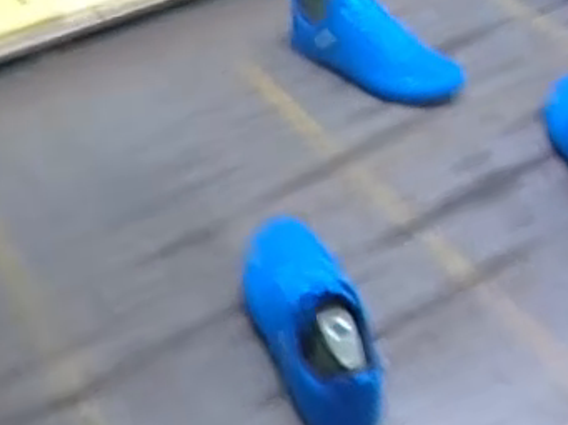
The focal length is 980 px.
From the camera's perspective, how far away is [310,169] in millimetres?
1046

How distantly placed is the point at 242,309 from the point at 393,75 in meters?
0.368

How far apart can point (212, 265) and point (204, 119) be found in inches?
8.75

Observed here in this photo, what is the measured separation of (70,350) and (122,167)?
275mm

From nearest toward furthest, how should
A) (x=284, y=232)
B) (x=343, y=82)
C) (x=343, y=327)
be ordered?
(x=343, y=327)
(x=284, y=232)
(x=343, y=82)

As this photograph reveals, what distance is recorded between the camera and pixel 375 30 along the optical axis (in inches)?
44.22

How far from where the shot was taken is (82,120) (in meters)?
1.129

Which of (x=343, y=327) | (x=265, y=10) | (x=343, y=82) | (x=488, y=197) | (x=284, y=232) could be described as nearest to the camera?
(x=343, y=327)

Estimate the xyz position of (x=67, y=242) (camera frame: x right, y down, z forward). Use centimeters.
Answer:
(-22.5, 3.0, 103.4)

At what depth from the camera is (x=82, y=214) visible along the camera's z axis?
3.468 feet

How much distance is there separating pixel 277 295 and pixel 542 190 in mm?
351

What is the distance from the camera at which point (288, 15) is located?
1.236m

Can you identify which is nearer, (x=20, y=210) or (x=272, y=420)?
(x=272, y=420)

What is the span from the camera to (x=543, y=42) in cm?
116.0

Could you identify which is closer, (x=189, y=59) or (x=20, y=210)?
(x=20, y=210)

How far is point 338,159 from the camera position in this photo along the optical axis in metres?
1.049

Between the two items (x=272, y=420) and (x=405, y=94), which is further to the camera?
(x=405, y=94)

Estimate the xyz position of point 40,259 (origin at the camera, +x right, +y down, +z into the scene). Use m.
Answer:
(-0.248, 0.047, 1.019)

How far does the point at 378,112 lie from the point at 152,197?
268mm

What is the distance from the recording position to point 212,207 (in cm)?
104.3

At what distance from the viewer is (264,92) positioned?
114.6 cm

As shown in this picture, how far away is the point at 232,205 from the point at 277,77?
0.671 ft

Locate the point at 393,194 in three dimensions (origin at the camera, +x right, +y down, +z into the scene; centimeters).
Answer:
(11.2, -1.9, 98.6)
